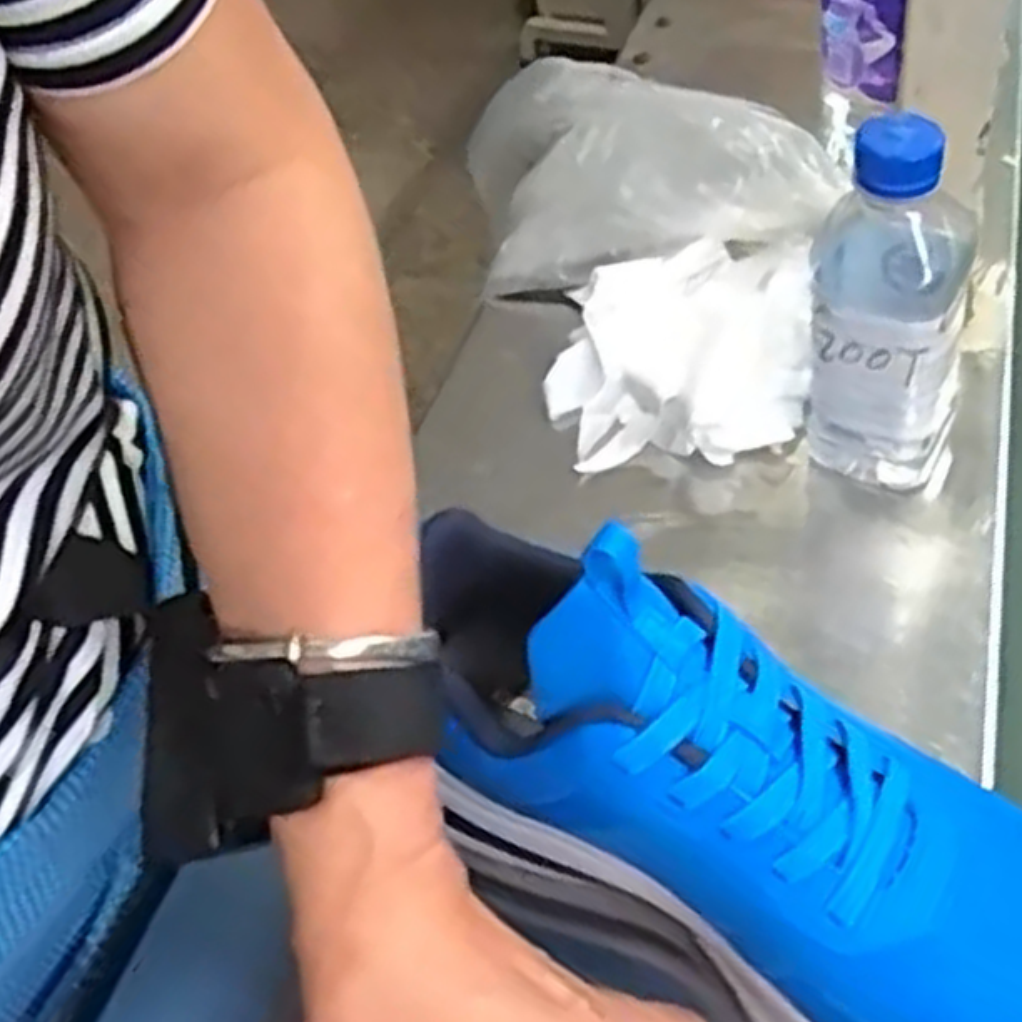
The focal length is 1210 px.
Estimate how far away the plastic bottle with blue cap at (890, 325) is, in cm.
49.0
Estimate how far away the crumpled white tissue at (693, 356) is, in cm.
57.7
